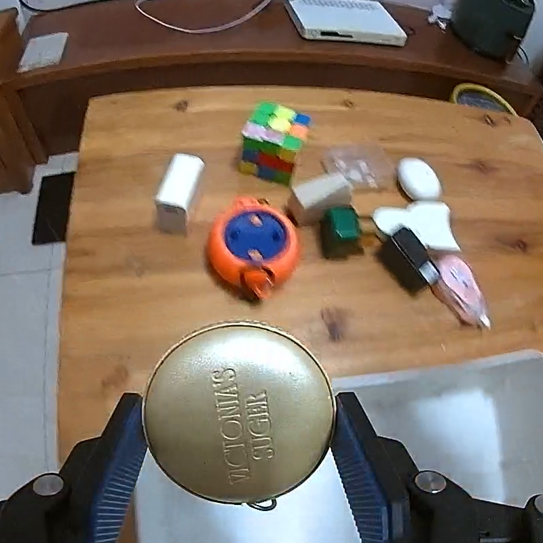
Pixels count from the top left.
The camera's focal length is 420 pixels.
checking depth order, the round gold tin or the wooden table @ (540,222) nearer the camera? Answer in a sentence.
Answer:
The round gold tin is the nearer one.
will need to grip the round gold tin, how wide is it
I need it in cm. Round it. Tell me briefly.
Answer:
5 centimeters or so.
